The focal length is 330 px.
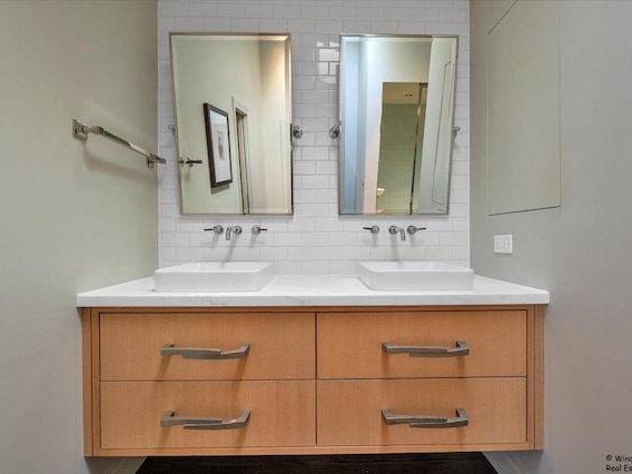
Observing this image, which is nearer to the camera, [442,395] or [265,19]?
[442,395]

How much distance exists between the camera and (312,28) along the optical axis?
5.92 feet

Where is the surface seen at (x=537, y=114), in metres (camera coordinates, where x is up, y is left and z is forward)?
(0.46, -0.84, 1.24)

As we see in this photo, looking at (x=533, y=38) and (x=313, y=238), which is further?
(x=313, y=238)

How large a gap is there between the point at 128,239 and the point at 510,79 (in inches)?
71.8

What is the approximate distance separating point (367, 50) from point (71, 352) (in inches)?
72.2

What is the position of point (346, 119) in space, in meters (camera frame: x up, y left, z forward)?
(0.63, -0.16, 1.78)

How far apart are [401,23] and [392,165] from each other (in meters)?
0.78

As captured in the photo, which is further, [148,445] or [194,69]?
[194,69]

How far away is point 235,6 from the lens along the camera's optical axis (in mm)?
1801

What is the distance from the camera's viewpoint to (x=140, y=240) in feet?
5.38

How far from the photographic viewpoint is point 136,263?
158 cm

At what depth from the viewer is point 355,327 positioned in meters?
1.16

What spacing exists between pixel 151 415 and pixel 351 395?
0.69m

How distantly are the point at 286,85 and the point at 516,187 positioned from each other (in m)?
1.21

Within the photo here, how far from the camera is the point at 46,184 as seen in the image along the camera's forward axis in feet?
3.39

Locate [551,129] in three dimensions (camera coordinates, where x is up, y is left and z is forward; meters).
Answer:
(0.38, -0.84, 1.17)

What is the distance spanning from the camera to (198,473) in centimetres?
158

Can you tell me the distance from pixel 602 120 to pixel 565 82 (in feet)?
0.79

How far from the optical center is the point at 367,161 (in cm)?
180

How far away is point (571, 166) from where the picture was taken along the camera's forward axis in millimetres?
1077
